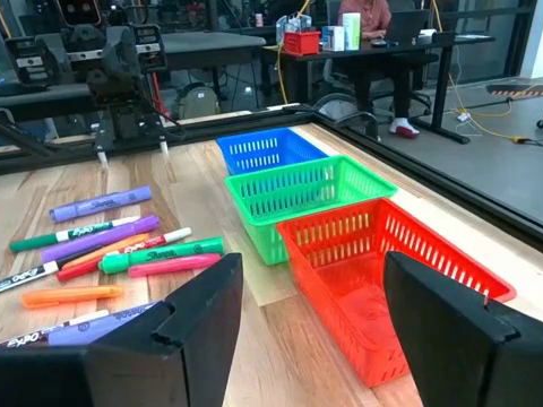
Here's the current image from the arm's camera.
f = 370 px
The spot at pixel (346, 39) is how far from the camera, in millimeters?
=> 2393 mm.
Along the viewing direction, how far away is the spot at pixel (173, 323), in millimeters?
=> 65 mm.
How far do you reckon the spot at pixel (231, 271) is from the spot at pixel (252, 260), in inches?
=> 11.2 in.
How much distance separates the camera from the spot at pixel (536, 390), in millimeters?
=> 50 mm.
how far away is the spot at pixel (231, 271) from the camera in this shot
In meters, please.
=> 0.091 m.
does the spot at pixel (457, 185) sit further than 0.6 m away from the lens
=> Nope.
